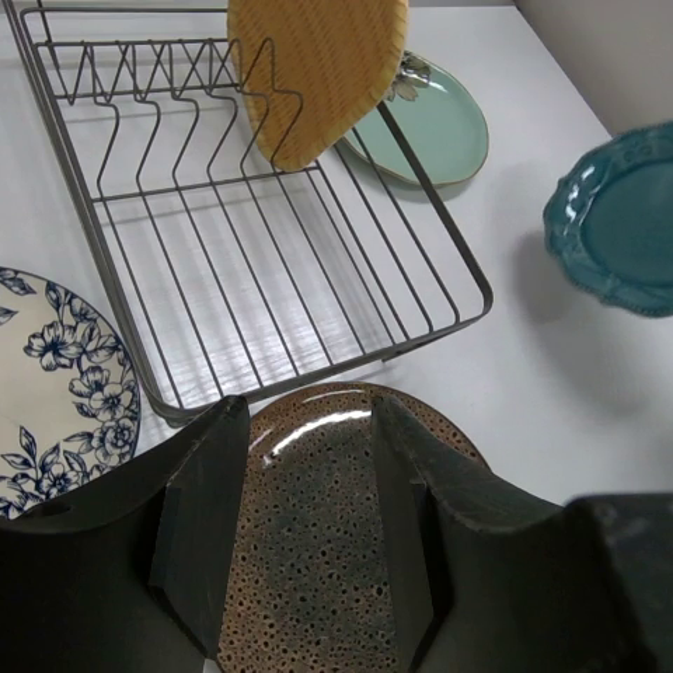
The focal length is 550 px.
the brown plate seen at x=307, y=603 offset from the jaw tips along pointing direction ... 0.013 meters
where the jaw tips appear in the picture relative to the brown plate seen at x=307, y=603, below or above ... Above
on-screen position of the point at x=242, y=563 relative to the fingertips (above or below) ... Below
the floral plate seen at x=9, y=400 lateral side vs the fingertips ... Left
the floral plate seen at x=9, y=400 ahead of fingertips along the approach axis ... 0.116 meters
